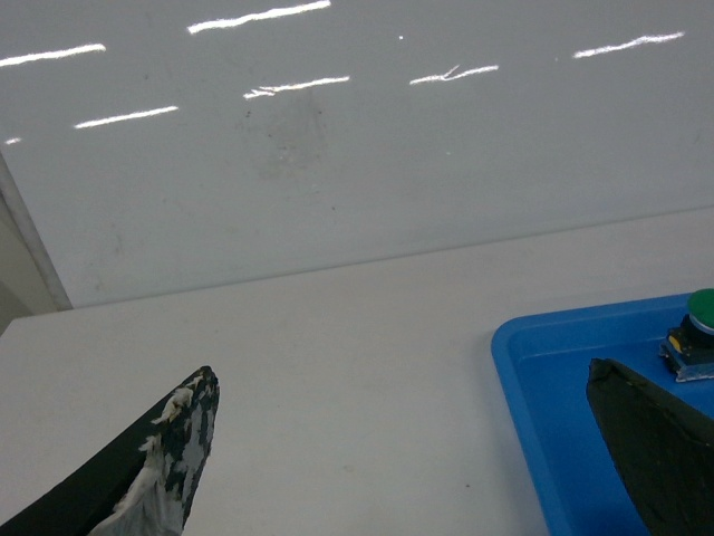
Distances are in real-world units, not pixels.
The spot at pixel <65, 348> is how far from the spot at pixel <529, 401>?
about 50.0cm
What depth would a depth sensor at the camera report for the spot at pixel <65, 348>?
about 51.4cm
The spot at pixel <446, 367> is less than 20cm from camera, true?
no
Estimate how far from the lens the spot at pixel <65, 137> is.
about 49.2cm
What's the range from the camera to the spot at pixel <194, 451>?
about 8.8cm
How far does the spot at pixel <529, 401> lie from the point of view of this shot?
about 37.4cm
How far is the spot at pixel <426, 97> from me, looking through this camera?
about 48.6cm
